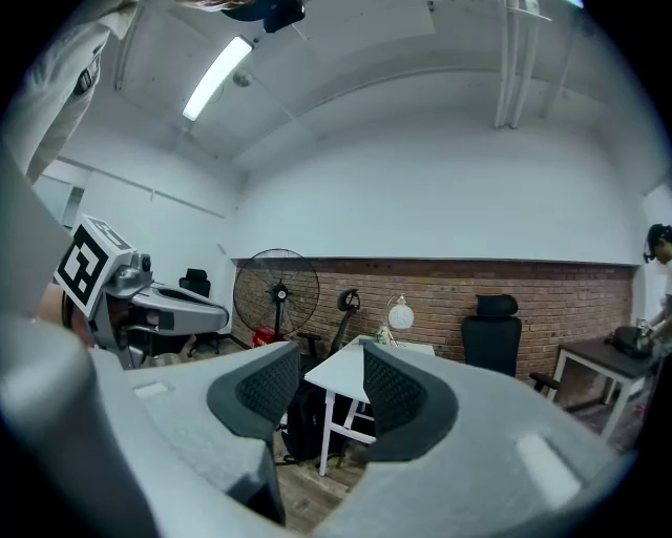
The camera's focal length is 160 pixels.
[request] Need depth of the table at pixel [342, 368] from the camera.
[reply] About 73 cm.
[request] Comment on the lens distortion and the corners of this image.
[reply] The view has strong fisheye distortion, with the corners falling off to black.
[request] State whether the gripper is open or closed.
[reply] It is open.
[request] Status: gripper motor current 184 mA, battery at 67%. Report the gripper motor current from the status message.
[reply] The gripper motor current is 184 mA.
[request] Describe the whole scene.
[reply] A wide-angle view past two dark-padded gripper jaws shows an indoor room with white walls and a brick lower section at the back. A white table with a round lamp, a large black fan, office chairs and a darker-topped table stand around the room. Another handheld device with a black-and-white marker cube is on the left, and a person is partly visible at the right edge.
